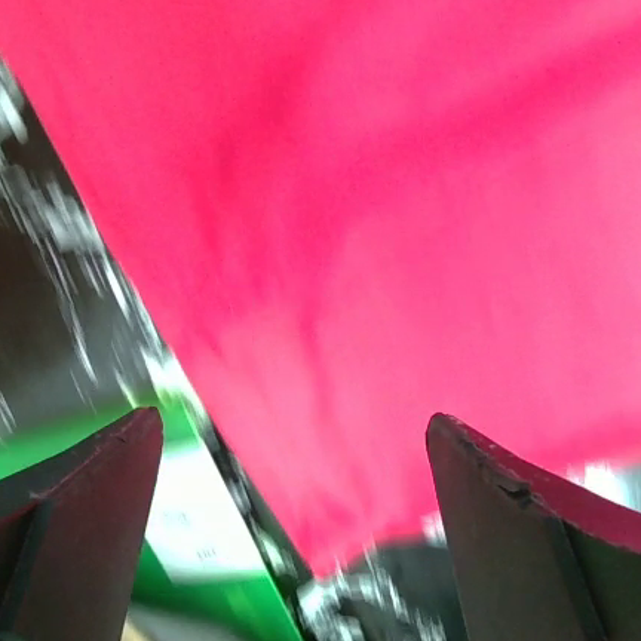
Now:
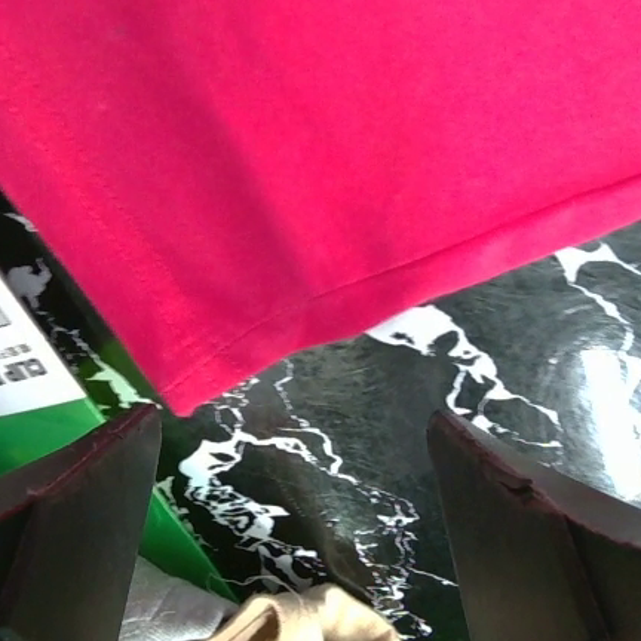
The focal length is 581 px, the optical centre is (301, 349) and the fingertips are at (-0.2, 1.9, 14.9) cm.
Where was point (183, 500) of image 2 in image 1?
[298, 624]
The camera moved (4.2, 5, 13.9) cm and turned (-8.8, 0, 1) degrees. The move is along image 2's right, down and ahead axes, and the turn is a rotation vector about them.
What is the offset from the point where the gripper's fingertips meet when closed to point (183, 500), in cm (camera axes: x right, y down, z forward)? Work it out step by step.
In image 1: (298, 624)
Lens distortion: small
Without the rotation = (298, 624) rotated by (8.8, 0, -1) degrees = (302, 521)
Disparity in x = 302 - 183 = 119 px
Pixels from centre = 302 - 301 = 1 px
Depth = (focal length * move right - pixels from centre * move ahead) / disparity = (581 * 4.2 - 1 * 13.9) / 119 = (2440.2 - 13.9) / 119 = 2426.3 / 119 = 20.4 cm
Right of the camera = (x - centre x) * depth / focal length = (183 - 301) * 20.4 / 581 = -4.1 cm
Down from the camera = (y - centre y) * depth / focal length = (500 - 349) * 20.4 / 581 = 5.3 cm
From the fingertips = (right, down, depth) - fingertips = (-4.1, 5.3, 20.4) - (-0.2, 1.9, 14.9) = (-3.9, 3.4, 5.5) cm
If I closed now, would that point be between the fingertips? no
